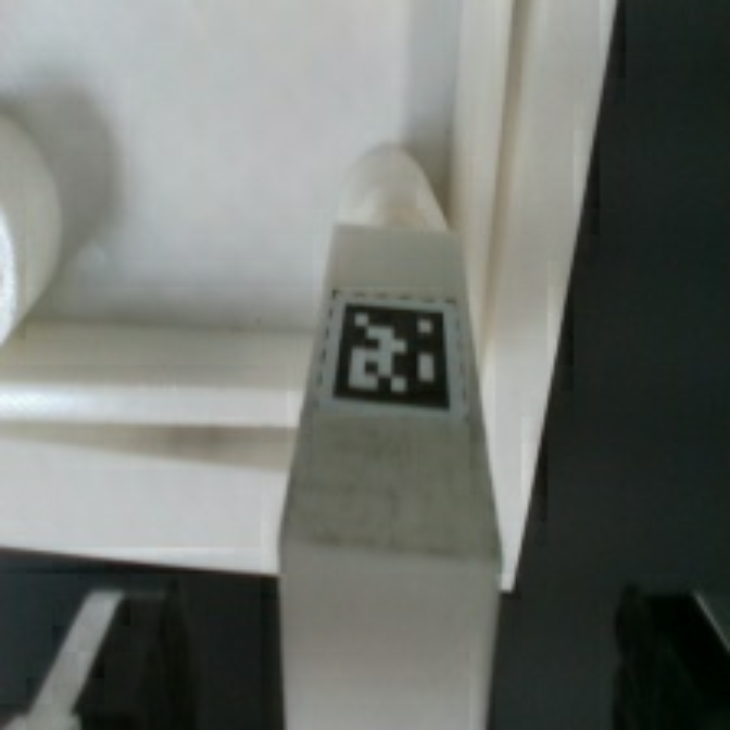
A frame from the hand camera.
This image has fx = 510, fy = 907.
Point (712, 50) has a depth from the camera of 6.5 inches.
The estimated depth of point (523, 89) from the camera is 5.3 inches.
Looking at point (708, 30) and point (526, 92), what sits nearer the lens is point (526, 92).
